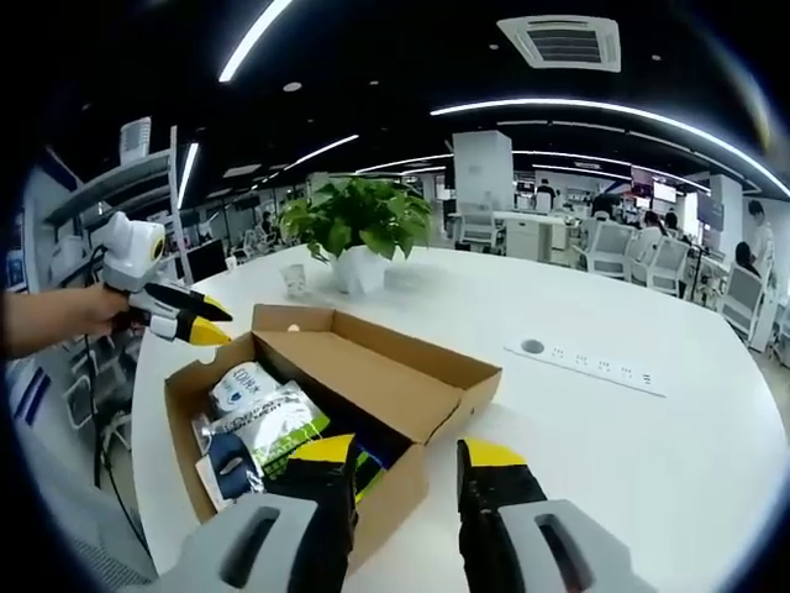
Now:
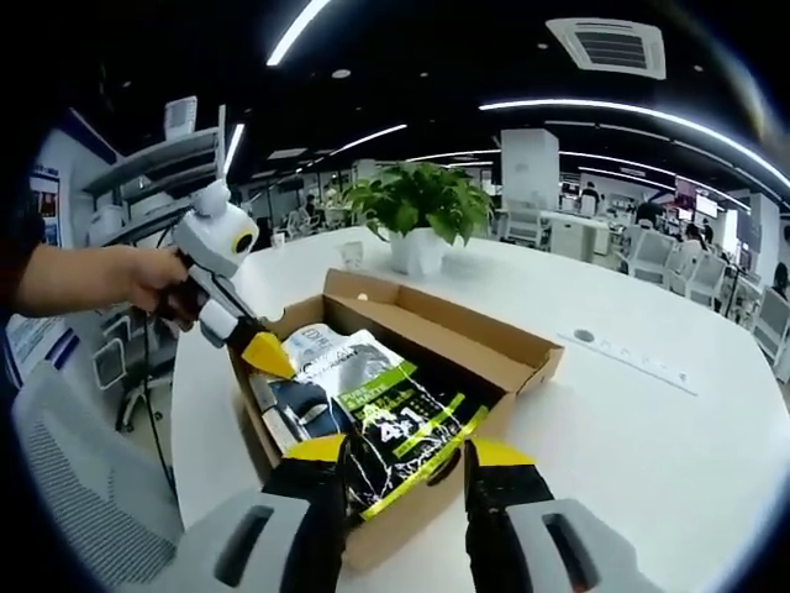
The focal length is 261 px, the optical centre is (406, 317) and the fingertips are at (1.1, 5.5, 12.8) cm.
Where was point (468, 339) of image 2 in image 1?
[400, 364]
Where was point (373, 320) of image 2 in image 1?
[295, 364]
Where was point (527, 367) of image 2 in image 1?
[459, 394]
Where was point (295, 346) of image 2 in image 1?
[225, 390]
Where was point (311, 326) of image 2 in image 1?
[242, 366]
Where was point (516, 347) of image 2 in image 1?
[450, 372]
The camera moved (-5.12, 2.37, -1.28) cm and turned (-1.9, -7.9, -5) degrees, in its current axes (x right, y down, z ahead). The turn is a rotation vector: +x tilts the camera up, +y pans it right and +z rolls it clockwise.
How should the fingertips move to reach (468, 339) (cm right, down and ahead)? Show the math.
Same point in image 1: (400, 364)
Lens distortion: small
Without the rotation = (400, 364) rotated by (1.9, 7.9, 5) degrees = (432, 356)
Parallax in x = 432 - 468 = -36 px
Pixels from centre = 432 - 406 = 26 px
Depth = (focal length × move right - pixels from centre × move ahead) / parallax = (261 × (-5.12) - 26 × (-1.28)) / (-36) = (-1336.32 - (-33.28)) / (-36) = -1303.04 / (-36) = 36.2 cm
Right of the camera ≈ 8.8 cm
Down from the camera ≈ 3.0 cm
Offset = (right, down, depth) - fingertips = (8.8, 3.0, 36.2) - (1.1, 5.5, 12.8) = (7.7, -2.5, 23.4) cm
Would closing now pinch that exact spot? no
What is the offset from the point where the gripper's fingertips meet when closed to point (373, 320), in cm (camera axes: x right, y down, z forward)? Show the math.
Same point in image 1: (295, 364)
Lens distortion: too large to triangulate
Estimated depth ≈ 27.8 cm
Right of the camera = (x - centre x) × depth / focal length = (373 - 406) × 27.8 / 261 = -3.5 cm
Down from the camera = (y - centre y) × depth / focal length = (320 - 317) × 27.8 / 261 = 0.3 cm
Offset = (right, down, depth) - fingertips = (-3.5, 0.3, 27.8) - (1.1, 5.5, 12.8) = (-4.6, -5.2, 15.0) cm
Would closing now pinch that exact spot? no
